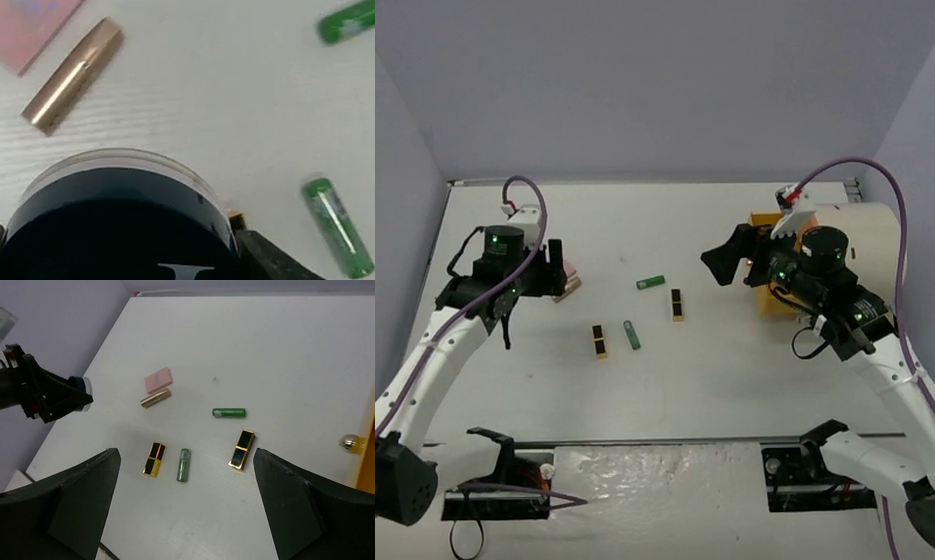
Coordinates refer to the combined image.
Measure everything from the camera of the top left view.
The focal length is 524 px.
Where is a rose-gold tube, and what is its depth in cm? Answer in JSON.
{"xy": [72, 76], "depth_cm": 31.4}
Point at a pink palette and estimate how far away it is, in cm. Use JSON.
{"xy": [21, 2], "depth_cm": 31.9}
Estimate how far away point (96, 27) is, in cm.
31.8
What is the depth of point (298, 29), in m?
0.35
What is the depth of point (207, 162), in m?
0.34
